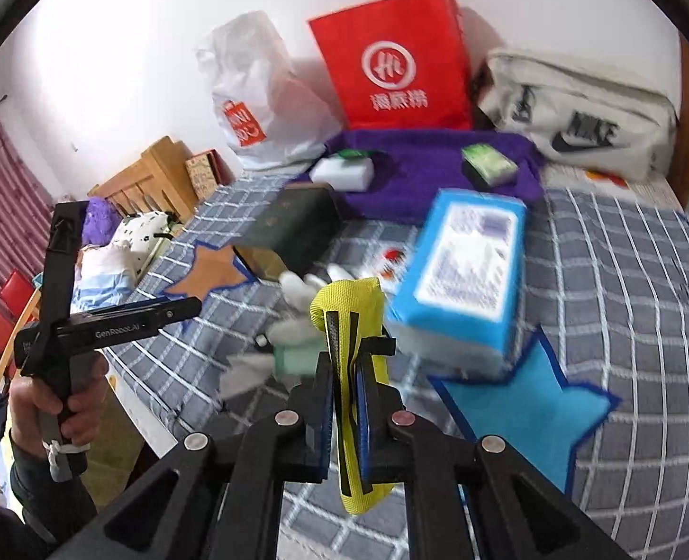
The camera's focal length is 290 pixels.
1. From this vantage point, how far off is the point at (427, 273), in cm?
Approximately 21.6 cm.
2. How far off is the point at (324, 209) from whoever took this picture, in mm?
Approximately 342 mm.
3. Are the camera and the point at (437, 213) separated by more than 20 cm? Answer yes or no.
Yes.
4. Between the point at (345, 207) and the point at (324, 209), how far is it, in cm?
Approximately 3.4 cm.
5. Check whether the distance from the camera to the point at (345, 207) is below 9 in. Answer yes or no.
No.
